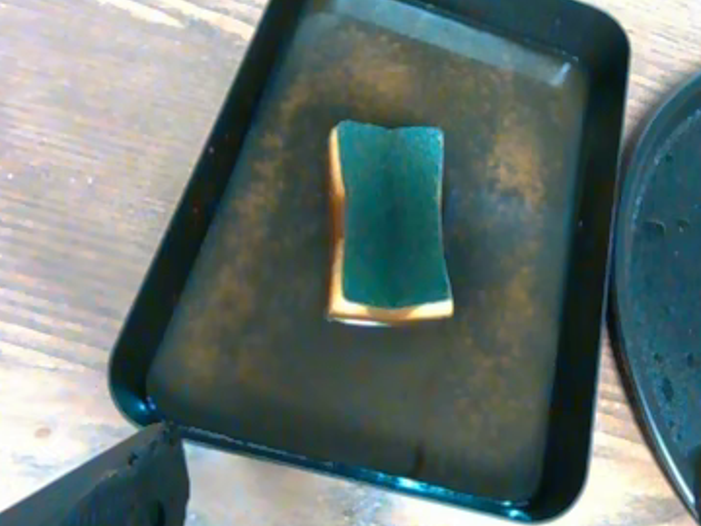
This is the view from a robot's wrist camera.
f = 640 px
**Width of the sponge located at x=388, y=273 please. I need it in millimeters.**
48 millimeters.

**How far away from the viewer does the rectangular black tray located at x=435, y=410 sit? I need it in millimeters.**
285 millimeters.

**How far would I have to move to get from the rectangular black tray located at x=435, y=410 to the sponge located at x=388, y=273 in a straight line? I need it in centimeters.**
6.6 centimeters.

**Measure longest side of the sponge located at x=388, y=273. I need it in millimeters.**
91 millimeters.

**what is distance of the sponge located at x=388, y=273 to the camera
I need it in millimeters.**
272 millimeters.

